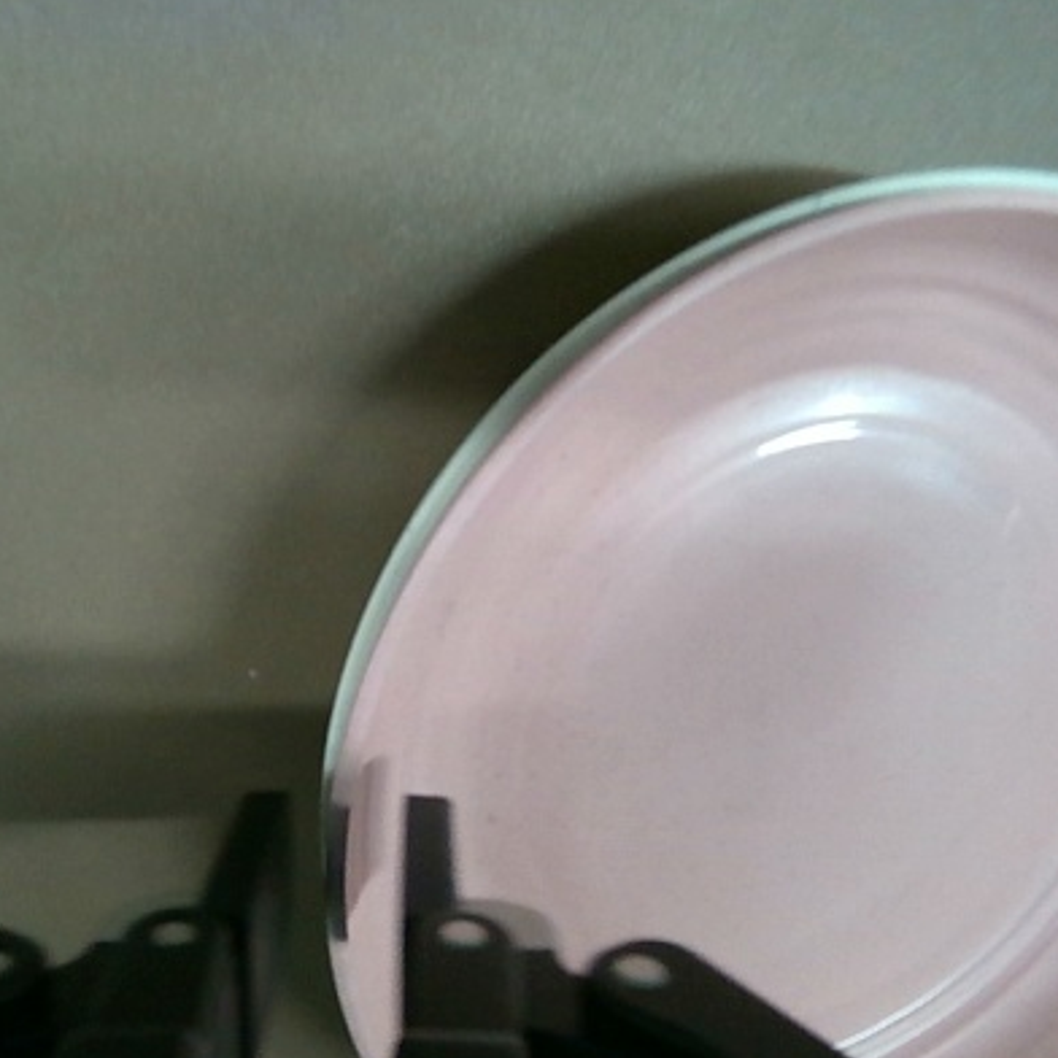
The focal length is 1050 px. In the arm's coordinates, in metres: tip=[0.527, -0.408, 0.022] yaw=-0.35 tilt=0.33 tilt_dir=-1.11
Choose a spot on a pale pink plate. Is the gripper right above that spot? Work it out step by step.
Pale pink plate: pixel (813, 643)
Spot straight below the gripper: (344, 895)
Gap right in the image ~ 0.086 m
Gap up in the image ~ 0.028 m
Image right, in the arm's axes = (cos(yaw), sin(yaw)) = (cos(-0.35), sin(-0.35)) = (0.939, -0.343)
Image up, in the arm's axes = (-sin(yaw), cos(yaw)) = (0.343, 0.939)
Move = gap right * image right + gap up * image up = 0.086 * (0.939, -0.343) + 0.028 * (0.343, 0.939) = (0.090, -0.003) m
Target = tip + move = (0.527, -0.408) + (0.090, -0.003) = (0.617, -0.411) m
Length of the move = sqrt(0.090**2 + (-0.003)**2) = 0.090 m
Lined up (within 0.02 m)? 0.090 >= 0.02, so no
